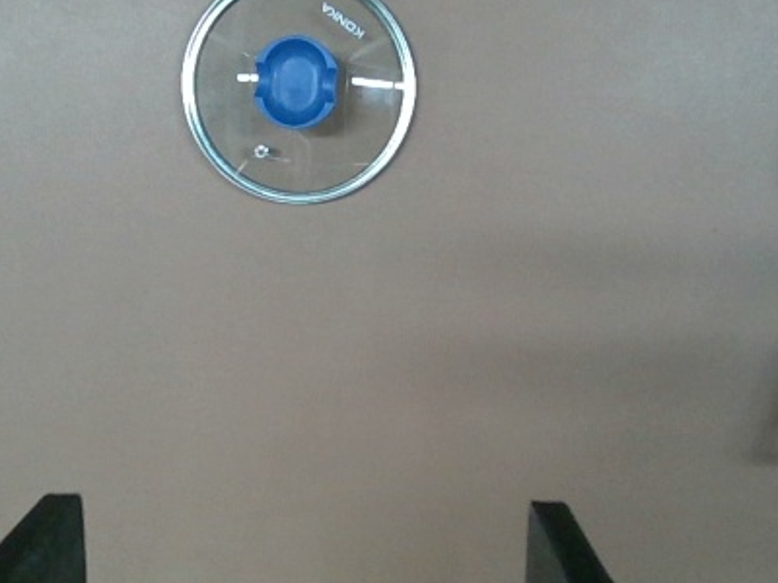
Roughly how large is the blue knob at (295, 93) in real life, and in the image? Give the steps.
Actual size ≈ 6.1 cm
Edge pixels: (294, 127), (299, 36)
Apparent size = √((299 − 294)² + (127 − 36)²) = 91 px
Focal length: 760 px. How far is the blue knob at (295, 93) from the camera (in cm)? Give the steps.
Distance from the camera = focal length × actual size / apparent size = 760 × 6.1 / 91 = 50.9 cm
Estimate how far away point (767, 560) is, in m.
0.628
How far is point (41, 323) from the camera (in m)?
0.591
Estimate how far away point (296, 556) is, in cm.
62.4
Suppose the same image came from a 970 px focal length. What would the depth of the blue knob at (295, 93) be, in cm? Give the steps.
Distance from the camera = focal length × actual size / apparent size = 970 × 6.1 / 91 = 65.0 cm
